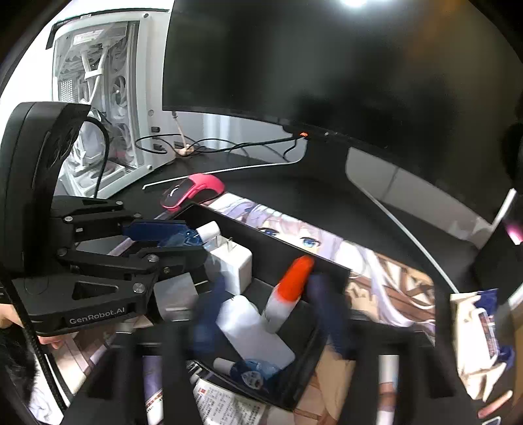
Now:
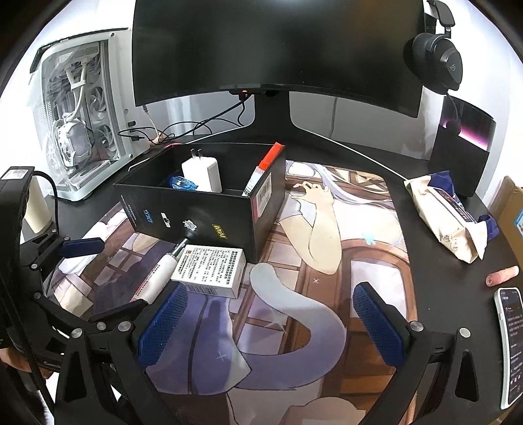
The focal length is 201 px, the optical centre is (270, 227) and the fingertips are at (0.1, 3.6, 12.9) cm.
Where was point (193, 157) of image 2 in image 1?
[223, 243]
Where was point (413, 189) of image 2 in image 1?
[459, 310]
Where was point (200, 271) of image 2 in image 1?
[215, 420]
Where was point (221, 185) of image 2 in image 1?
[252, 278]
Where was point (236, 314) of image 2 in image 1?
out of view
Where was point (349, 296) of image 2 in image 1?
out of view
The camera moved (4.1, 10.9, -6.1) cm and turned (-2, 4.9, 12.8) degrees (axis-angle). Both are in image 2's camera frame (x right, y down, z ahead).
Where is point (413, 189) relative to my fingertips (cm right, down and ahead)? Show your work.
Same point in image 1: (459, 310)
Lens distortion: too large to triangulate
Estimated depth: about 24.3 cm
Right of the camera: about 21.5 cm
Down from the camera: about -5.8 cm
Offset = (right, down, depth) - fingertips = (21.5, -5.8, 24.3) - (0.1, 3.6, 12.9) = (21.4, -9.4, 11.4) cm
If I closed now, would that point be between the fingertips? no
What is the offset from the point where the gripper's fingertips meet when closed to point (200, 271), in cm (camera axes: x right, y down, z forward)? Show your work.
Same point in image 1: (215, 420)
Lens distortion: too large to triangulate
Estimated depth: about 15.5 cm
Right of the camera: about -5.8 cm
Down from the camera: about 3.6 cm
Offset = (right, down, depth) - fingertips = (-5.8, 3.6, 15.5) - (0.1, 3.6, 12.9) = (-5.9, 0.0, 2.6) cm
If I closed now, would that point be between the fingertips? no
